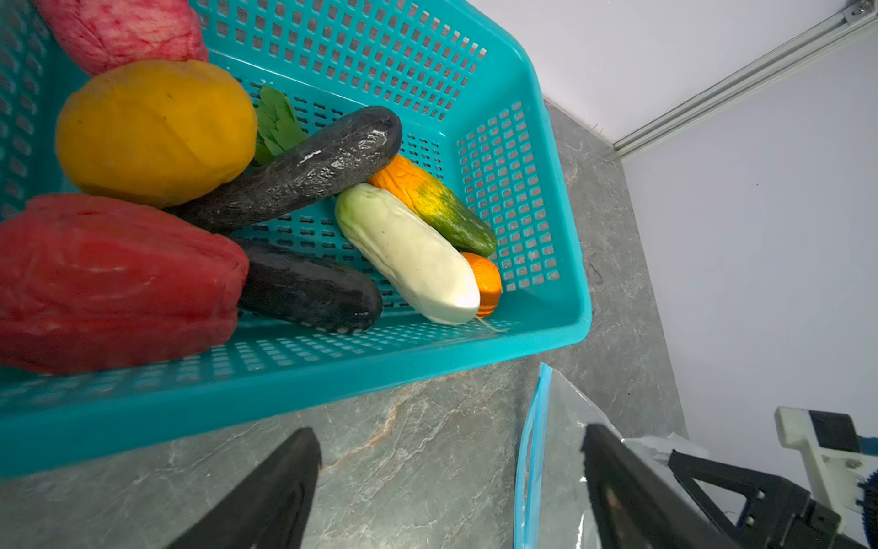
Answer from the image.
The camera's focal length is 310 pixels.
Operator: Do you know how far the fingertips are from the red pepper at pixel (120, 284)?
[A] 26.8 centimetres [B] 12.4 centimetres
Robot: [B] 12.4 centimetres
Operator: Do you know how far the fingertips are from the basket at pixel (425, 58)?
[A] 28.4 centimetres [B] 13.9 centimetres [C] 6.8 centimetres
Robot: [A] 28.4 centimetres
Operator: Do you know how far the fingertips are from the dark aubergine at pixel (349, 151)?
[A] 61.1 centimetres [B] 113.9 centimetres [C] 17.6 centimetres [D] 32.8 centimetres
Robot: [C] 17.6 centimetres
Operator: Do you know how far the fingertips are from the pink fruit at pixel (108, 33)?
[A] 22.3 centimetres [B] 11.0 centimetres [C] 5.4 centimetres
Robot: [A] 22.3 centimetres
